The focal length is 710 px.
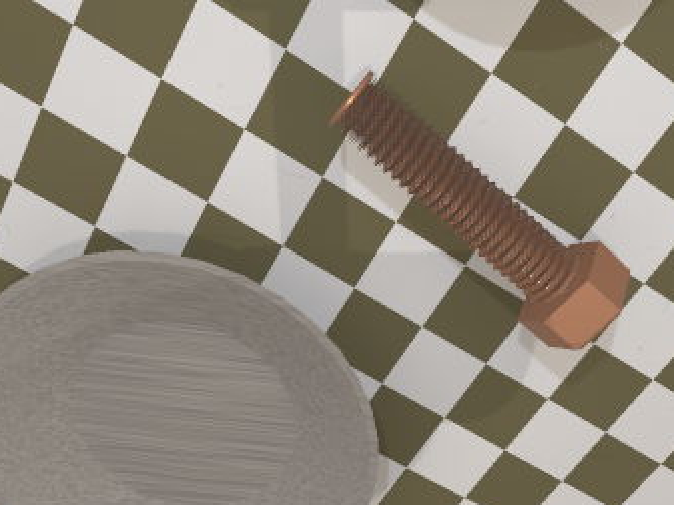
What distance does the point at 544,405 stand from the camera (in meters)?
0.251

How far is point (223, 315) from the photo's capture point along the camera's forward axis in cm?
24.4

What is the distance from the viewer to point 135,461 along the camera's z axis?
0.276 meters

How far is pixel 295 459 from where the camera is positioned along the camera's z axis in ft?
0.872

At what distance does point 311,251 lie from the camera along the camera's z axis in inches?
9.54

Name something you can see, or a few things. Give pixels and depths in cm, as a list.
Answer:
- plate (165, 425): 26.9 cm
- bolt (492, 223): 20.7 cm

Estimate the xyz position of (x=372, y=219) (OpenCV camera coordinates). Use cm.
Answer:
(1.2, -1.1, 23.6)

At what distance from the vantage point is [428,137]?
0.203m

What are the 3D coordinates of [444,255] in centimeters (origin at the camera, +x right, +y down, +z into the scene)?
(3.6, 0.1, 23.7)

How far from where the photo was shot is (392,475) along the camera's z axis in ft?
0.885

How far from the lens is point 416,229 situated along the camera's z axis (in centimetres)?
23.5
